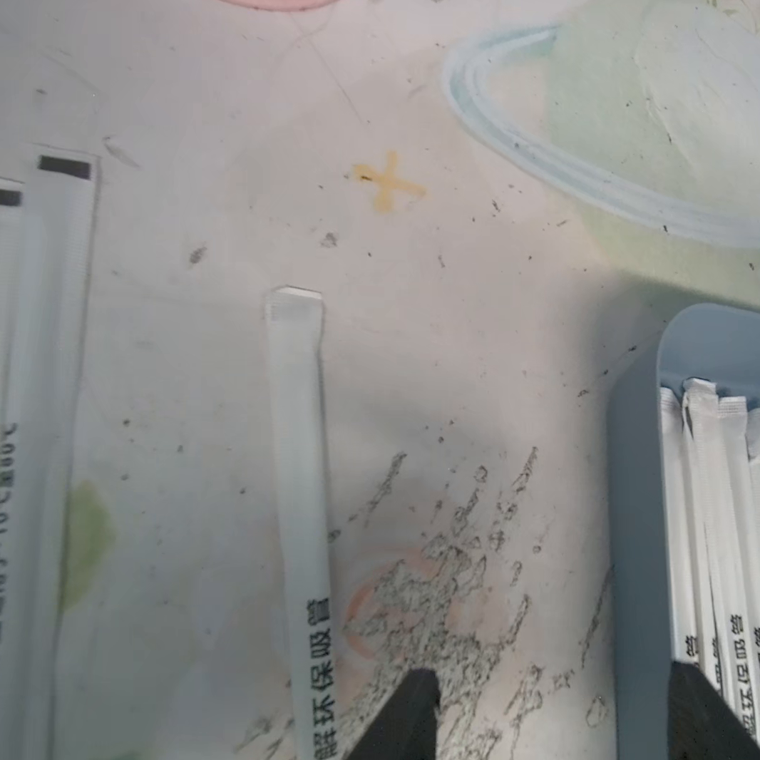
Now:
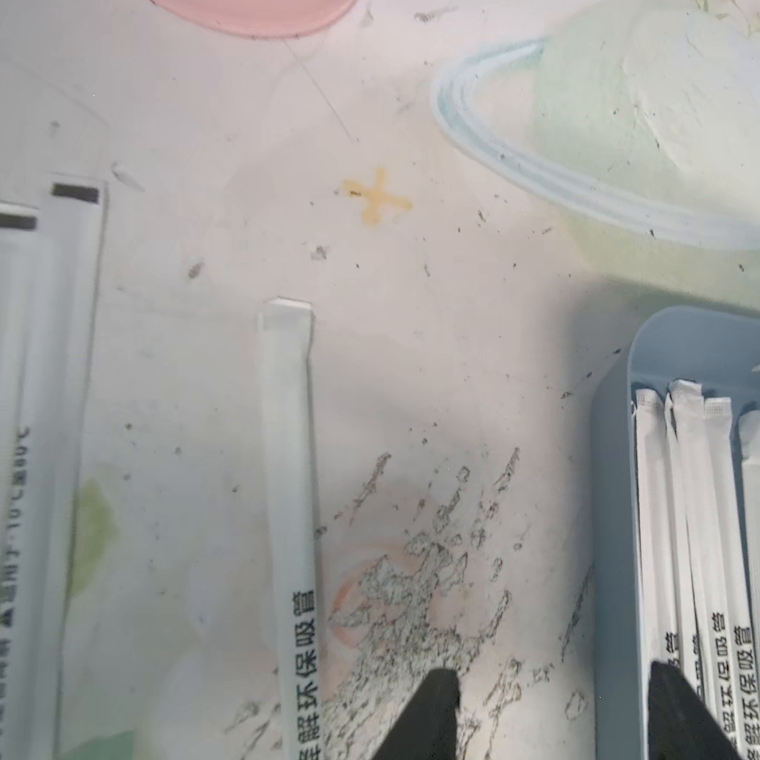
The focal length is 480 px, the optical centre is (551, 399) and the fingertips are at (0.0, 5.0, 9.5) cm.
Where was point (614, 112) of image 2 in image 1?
[626, 104]
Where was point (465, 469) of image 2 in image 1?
[482, 469]
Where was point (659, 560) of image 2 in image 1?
[679, 561]
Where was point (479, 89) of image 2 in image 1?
[492, 74]
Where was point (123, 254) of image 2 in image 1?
[118, 235]
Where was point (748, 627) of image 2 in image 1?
out of view
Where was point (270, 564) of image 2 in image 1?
[281, 570]
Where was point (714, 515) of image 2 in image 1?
[730, 515]
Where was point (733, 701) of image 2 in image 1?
[754, 704]
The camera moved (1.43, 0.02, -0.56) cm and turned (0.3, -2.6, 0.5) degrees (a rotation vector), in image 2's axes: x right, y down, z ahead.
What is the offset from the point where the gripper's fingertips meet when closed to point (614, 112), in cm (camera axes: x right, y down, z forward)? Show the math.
Match in image 1: (626, 104)
Lens distortion: small
Without the rotation = (626, 104) rotated by (-0.3, 2.6, -0.5) degrees = (646, 104)
Shift in x = 646 − 614 = 32 px
Pixels from centre = 646 − 551 = 95 px
Depth = (focal length × move right − pixels from centre × move ahead) ÷ shift = (480 × 1.43 − 95 × (-0.56)) ÷ 32 = (686.4 − (-53.2)) ÷ 32 = 739.6 ÷ 32 = 23.1 cm
Right of the camera ≈ 3.0 cm
Down from the camera ≈ -13.0 cm
Offset = (right, down, depth) − fingertips = (3.0, -13.0, 23.1) − (0.0, 5.0, 9.5) = (3.0, -18.0, 13.6) cm
Between the fingers? no
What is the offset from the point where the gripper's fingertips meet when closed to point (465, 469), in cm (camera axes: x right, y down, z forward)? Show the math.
Match in image 1: (482, 469)
Lens distortion: small
Without the rotation = (482, 469) rotated by (-0.3, 2.6, -0.5) degrees = (505, 472)
Shift in x = 505 − 465 = 40 px
Pixels from centre = 505 − 551 = -46 px
Depth = (focal length × move right − pixels from centre × move ahead) ÷ shift = (480 × 1.43 − (-46) × (-0.56)) ÷ 40 = (686.4 − 25.76) ÷ 40 = 660.64 ÷ 40 = 16.5 cm
Right of the camera ≈ -3.0 cm
Down from the camera ≈ 2.2 cm
Offset = (right, down, depth) − fingertips = (-3.0, 2.2, 16.5) − (0.0, 5.0, 9.5) = (-3.0, -2.8, 7.0) cm
Between the fingers? no
